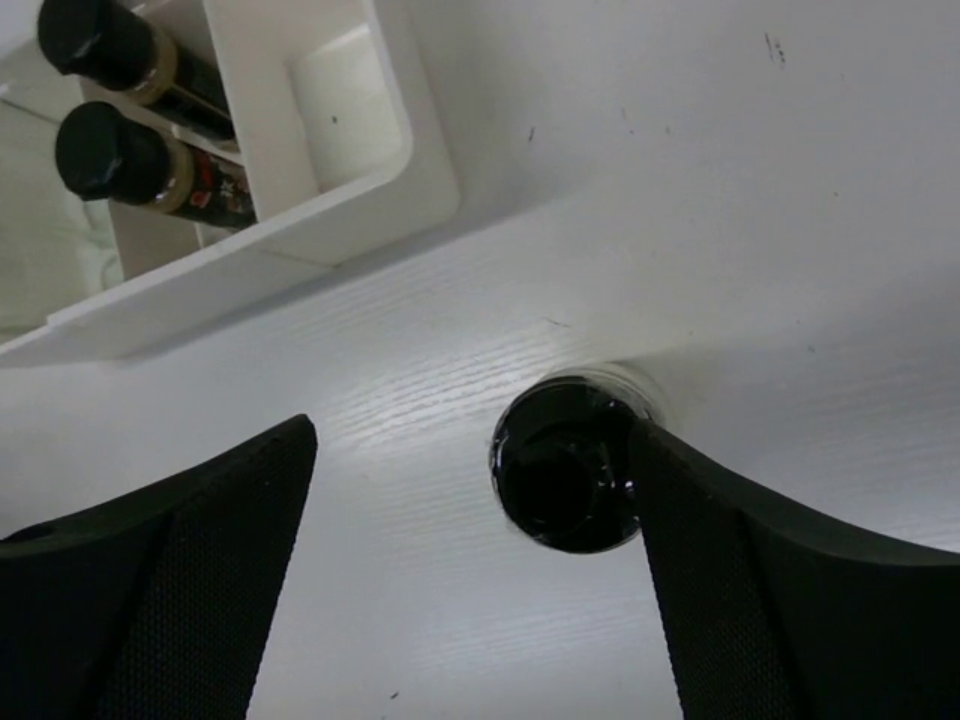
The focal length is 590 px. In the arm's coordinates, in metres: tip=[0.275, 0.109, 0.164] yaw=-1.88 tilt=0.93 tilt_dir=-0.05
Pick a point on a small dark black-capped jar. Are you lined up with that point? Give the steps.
Small dark black-capped jar: at (114, 158)
Spot straight below the gripper: (509, 419)
Error right in the image ~ -0.173 m
Error up in the image ~ 0.100 m
Image right, in the arm's axes = (cos(yaw), sin(yaw)) = (cos(-1.88), sin(-1.88)) = (-0.304, -0.953)
Image up, in the arm's axes = (-sin(yaw), cos(yaw)) = (0.953, -0.304)
Move = error right * image right + error up * image up = -0.173 * (-0.304, -0.953) + 0.100 * (0.953, -0.304) = (0.148, 0.134) m
Goal = tip + move = (0.275, 0.109) + (0.148, 0.134) = (0.423, 0.243) m
Length of the move = sqrt(0.148**2 + 0.134**2) = 0.200 m
Lined up (within 0.02 m)? 0.200 >= 0.02, so no
